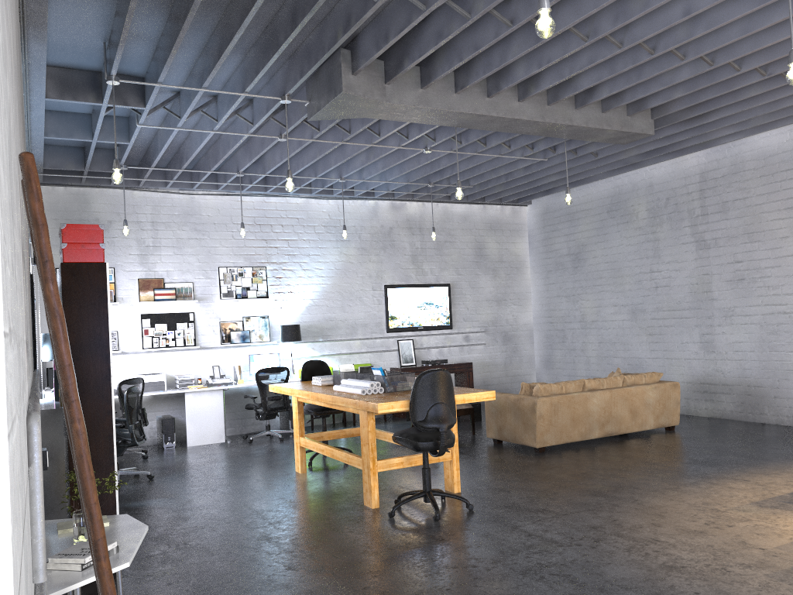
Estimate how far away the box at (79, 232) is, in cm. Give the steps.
Edges: (60, 233), (103, 233)
Actual size ≈ 29.3 cm
Apparent size = 103 - 60 = 43 px
Focal length ≈ 690 px
Distance = focal length · actual size / apparent size = 690 · 29.3 / 43 = 470.2 cm
